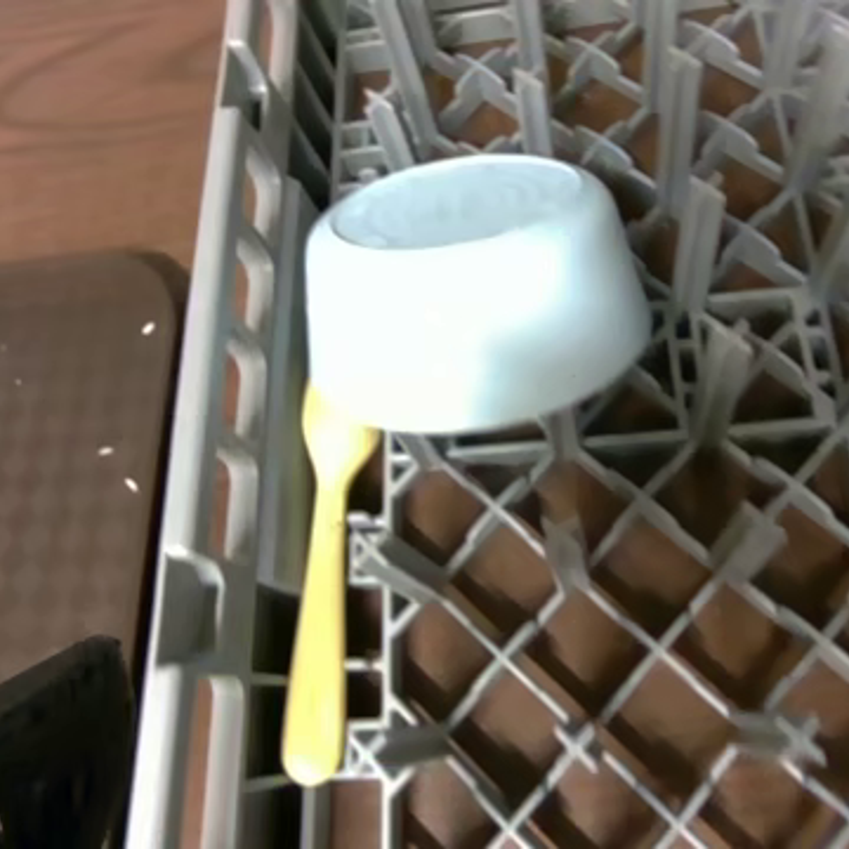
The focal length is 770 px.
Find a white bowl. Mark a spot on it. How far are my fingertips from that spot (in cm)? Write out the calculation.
Where the fingertips would meet: pixel (491, 702), depth ≈ 9.5 cm
White bowl: pixel (477, 303), depth ≈ 21.0 cm
Ahead = object depth − fingertip depth = 21.0 − 9.5 = 11.5 cm
Right of the fingertips ≈ -0.4 cm
Down from the fingertips ≈ -6.7 cm
Total distance = √(ahead² + right² + down²) = √(11.5² + (-0.4)² + (-6.7)²) = 13.3 cm
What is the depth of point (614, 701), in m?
0.267
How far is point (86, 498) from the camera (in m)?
0.331
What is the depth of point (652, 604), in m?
0.283
